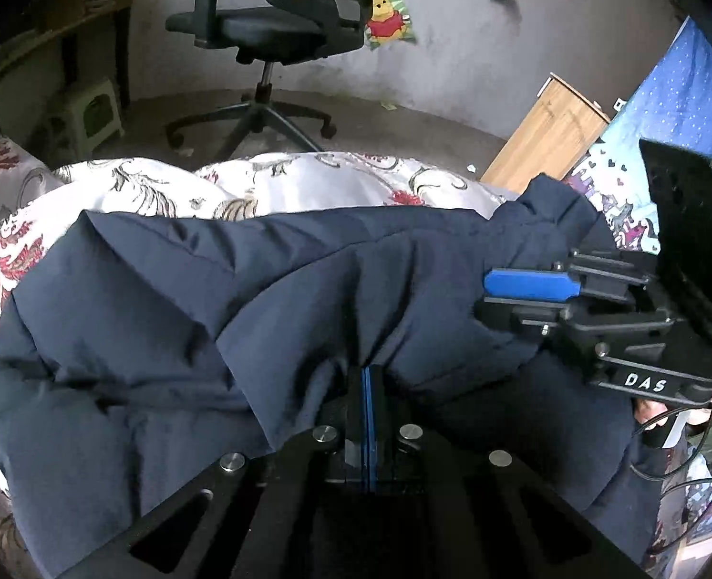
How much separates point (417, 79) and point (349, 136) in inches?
28.66

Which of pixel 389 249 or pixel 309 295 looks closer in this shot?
pixel 309 295

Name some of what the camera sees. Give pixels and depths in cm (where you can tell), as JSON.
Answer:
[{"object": "desk", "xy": [42, 38]}, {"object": "black office chair", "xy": [271, 34]}, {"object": "wooden board", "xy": [548, 129], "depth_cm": 90.0}, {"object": "dark navy padded jacket", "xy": [219, 310], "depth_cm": 10.7}, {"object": "green plastic stool", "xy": [90, 115]}]

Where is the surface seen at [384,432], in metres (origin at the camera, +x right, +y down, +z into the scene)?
(0.009, 0.043, 0.081)

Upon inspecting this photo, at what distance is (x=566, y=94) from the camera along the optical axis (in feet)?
2.510

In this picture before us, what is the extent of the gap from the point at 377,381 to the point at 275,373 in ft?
0.123

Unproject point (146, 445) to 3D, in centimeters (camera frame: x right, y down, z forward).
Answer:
(-8.5, 6.2, 8.3)

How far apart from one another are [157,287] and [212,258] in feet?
0.094

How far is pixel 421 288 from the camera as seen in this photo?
5.22 inches

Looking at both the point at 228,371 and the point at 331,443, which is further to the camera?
the point at 228,371

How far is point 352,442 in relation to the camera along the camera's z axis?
0.076 meters

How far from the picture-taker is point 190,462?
8.5 cm

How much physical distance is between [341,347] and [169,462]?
0.087 metres

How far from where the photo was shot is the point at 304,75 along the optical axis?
1193mm

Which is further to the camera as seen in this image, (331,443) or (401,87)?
(401,87)

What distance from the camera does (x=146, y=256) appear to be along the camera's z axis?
0.104 metres

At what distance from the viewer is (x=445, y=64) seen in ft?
4.233

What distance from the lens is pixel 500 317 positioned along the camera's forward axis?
13.2cm
